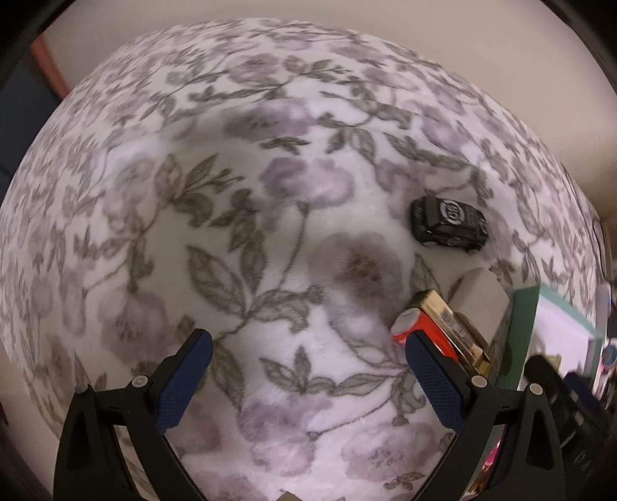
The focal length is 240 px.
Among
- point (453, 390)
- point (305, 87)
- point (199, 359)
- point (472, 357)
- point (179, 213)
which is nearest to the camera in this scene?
point (453, 390)

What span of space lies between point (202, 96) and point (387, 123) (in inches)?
7.26

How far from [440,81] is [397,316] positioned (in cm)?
31.4

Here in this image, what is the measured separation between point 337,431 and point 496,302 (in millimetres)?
138

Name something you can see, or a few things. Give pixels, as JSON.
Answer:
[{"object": "tube", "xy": [415, 326]}]

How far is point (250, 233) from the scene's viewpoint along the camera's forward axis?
150 millimetres

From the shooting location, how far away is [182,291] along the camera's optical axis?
0.455ft

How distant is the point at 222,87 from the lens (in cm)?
18.3

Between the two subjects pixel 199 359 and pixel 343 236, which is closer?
pixel 199 359

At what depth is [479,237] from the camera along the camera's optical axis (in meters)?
0.141

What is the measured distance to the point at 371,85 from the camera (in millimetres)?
191

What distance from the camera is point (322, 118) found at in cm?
17.3

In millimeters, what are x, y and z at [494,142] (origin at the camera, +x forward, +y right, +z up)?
(190, 225, 147)

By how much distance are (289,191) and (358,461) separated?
0.197 metres

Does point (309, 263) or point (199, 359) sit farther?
point (309, 263)

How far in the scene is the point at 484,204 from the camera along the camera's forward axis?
0.550ft

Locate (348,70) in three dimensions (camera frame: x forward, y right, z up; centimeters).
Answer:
(19.7, 4.6, 21.8)

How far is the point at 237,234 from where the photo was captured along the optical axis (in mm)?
149
